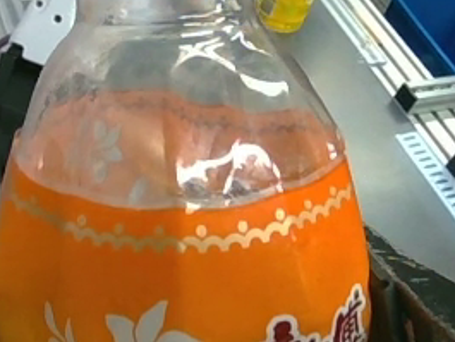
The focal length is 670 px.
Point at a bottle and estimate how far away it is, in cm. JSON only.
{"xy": [174, 279], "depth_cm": 7.9}
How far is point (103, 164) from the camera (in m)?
0.083
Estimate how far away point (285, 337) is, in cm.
8.2
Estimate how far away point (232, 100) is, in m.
0.086
